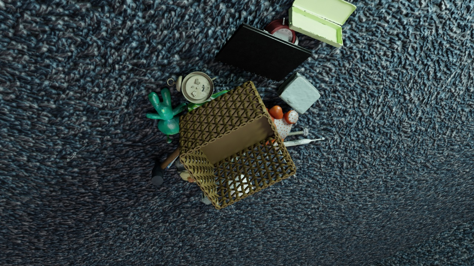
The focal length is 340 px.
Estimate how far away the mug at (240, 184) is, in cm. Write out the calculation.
Opposite edges: (229, 193), (251, 182)
Physical size ≈ 9.7 cm
Apparent size = sqrt((251 - 229)^2 + (193 - 182)^2) = 25 px
Distance = focal length * physical size / apparent size = 340 * 9.7 / 25 = 131.9 cm
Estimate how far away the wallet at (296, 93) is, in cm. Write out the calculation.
Opposite edges: (285, 80), (310, 106)
Physical size ≈ 12.0 cm
Apparent size = sqrt((310 - 285)^2 + (106 - 80)^2) = 36 px
Distance = focal length * physical size / apparent size = 340 * 12.0 / 36 = 113.3 cm
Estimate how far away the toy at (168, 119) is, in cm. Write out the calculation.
Opposite edges: (164, 88), (169, 143)
Physical size ≈ 17.5 cm
Apparent size = sqrt((169 - 164)^2 + (143 - 88)^2) = 55 px
Distance = focal length * physical size / apparent size = 340 * 17.5 / 55 = 108.2 cm
